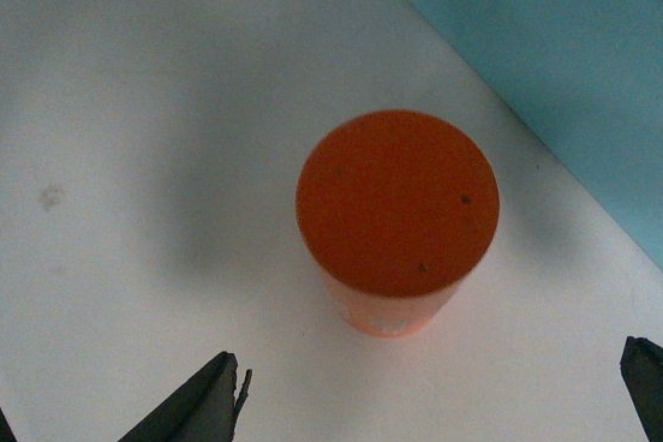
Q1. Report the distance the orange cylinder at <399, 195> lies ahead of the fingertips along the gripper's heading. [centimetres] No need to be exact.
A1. 2

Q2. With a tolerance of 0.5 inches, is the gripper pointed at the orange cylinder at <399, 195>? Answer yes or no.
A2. No.

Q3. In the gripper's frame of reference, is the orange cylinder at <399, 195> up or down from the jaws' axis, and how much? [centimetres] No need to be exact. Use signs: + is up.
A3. 3

